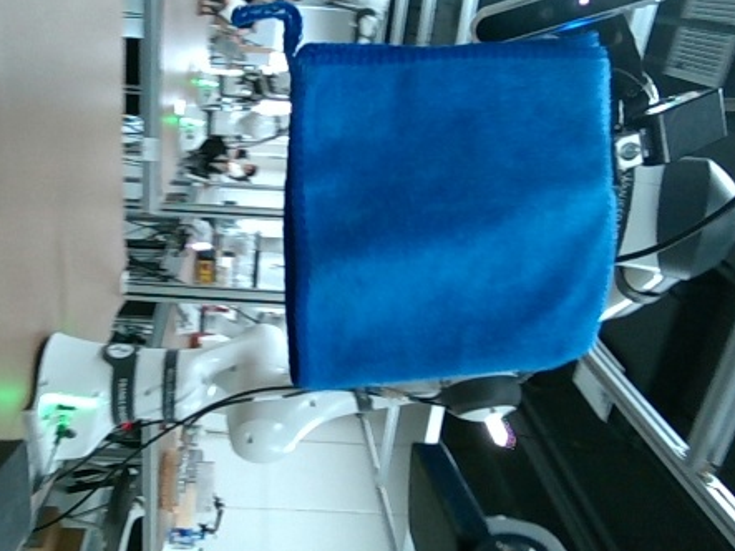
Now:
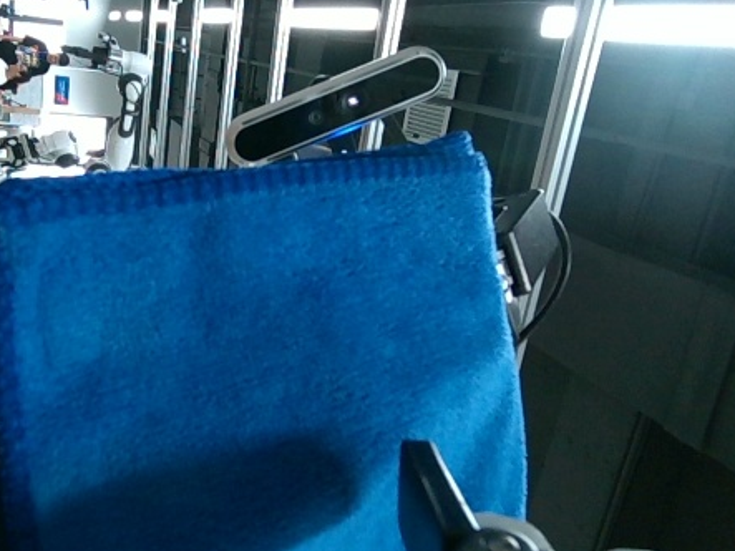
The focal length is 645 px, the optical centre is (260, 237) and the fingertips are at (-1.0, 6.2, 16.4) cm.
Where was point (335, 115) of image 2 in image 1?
[566, 12]
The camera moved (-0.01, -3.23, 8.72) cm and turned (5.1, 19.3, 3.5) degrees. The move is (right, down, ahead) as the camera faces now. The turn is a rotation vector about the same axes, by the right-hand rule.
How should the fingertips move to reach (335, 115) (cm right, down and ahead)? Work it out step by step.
Match in image 1: (566, 12)
Lens distortion: small, but the parallax is too slight for a reliable depth
Estimated depth ≈ 34.5 cm
Right of the camera = (x − centre x) × depth ÷ focal length = (335 − 260) × 34.5 ÷ 645 = 4.0 cm
Down from the camera = (y − centre y) × depth ÷ focal length = (115 − 237) × 34.5 ÷ 645 = -6.5 cm
Offset = (right, down, depth) − fingertips = (4.0, -6.5, 34.5) − (-1.0, 6.2, 16.4) = (5.0, -12.7, 18.1) cm
Between the fingers? no
